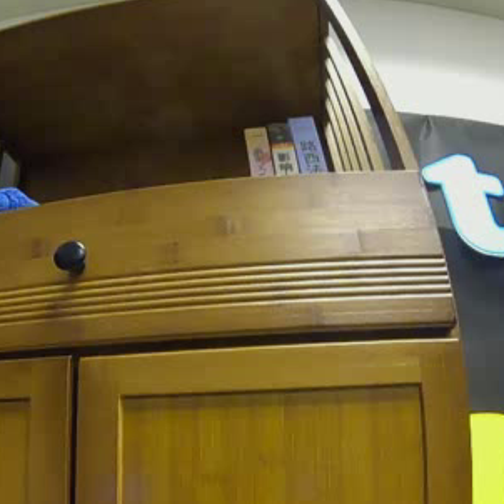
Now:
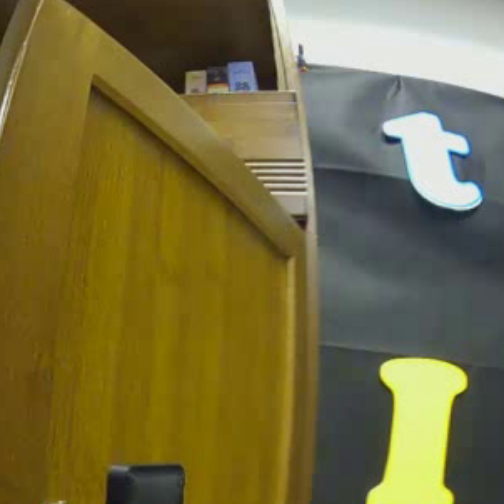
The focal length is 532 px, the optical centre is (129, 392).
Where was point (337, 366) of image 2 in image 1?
hidden
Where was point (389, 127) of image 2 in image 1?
[429, 173]
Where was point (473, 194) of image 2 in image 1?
out of view
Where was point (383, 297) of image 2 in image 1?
hidden
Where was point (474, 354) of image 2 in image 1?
out of view
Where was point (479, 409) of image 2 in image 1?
out of view
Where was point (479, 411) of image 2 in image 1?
out of view
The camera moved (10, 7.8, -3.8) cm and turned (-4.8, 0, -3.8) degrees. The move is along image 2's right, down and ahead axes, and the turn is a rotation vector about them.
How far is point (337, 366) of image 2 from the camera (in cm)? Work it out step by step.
Same point in image 1: hidden, so can't triangulate
Depth ≈ 83.2 cm
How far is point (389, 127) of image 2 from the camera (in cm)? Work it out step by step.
Same point in image 1: (429, 173)
Lens distortion: too large to triangulate
Depth ≈ 85.3 cm
